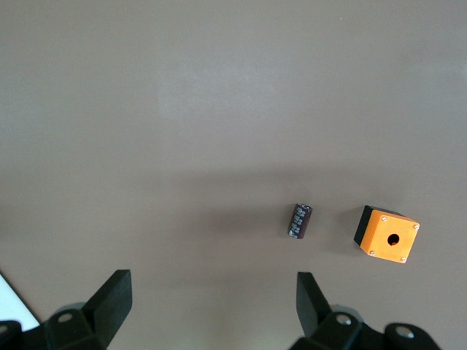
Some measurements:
- jaw tips to the component @ (387,233) forward along the gripper's pointing direction (millimetres): 318
- TCP lateral offset to the component @ (387,233) (millimetres; positive means right): 280
